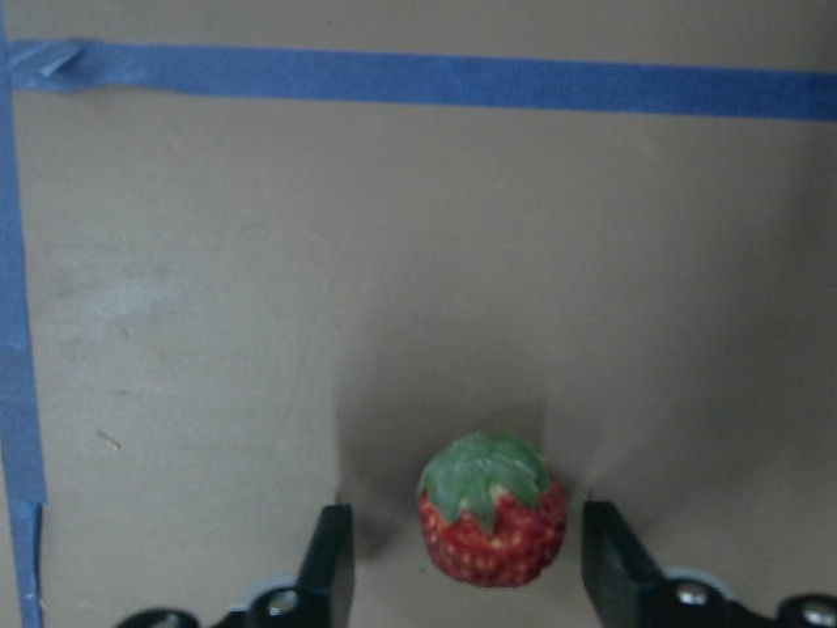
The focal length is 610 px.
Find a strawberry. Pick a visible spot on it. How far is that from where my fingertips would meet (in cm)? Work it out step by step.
Where the fingertips would meet: at (466, 534), depth ≈ 16.0 cm
Strawberry: at (492, 506), depth ≈ 12.2 cm
Ahead = object depth − fingertip depth = 12.2 − 16.0 = -3.8 cm
Right of the fingertips ≈ 0.2 cm
Down from the fingertips ≈ -1.9 cm
Straight-line distance = √(ahead² + right² + down²) = √((-3.8)² + 0.2² + (-1.9)²) = 4.3 cm
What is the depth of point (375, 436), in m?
0.147
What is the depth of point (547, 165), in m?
0.133
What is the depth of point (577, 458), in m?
0.149
